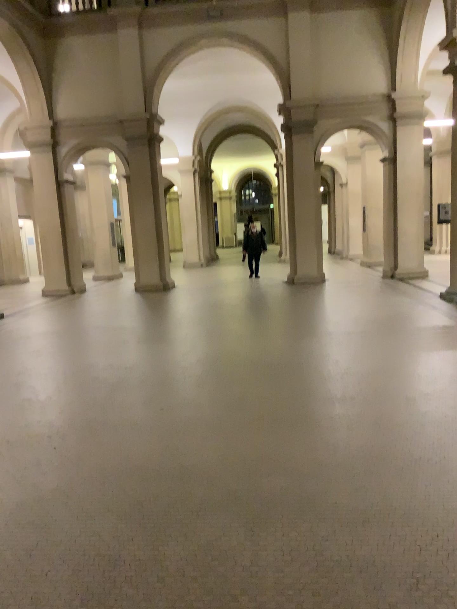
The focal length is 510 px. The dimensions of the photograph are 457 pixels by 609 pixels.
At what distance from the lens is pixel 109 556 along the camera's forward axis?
253 centimetres

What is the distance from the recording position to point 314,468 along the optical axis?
3.31 meters

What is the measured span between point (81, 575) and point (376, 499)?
164 centimetres

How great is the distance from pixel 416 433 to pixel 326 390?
116 cm

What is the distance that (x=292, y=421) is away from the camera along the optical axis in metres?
4.14

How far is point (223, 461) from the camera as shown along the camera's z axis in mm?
3482

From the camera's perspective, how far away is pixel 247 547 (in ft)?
8.35

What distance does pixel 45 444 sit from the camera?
394cm

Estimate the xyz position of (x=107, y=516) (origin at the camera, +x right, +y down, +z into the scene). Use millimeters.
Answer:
(-691, 1255, 2908)

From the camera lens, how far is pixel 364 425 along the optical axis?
155 inches

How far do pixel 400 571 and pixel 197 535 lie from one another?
1.01 meters

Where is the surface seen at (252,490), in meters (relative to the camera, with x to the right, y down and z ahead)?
(0.15, 1.17, 3.09)

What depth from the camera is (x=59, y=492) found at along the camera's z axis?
3207mm

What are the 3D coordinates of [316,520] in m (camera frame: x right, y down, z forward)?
(0.48, 1.21, 2.75)

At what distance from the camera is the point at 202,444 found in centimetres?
377
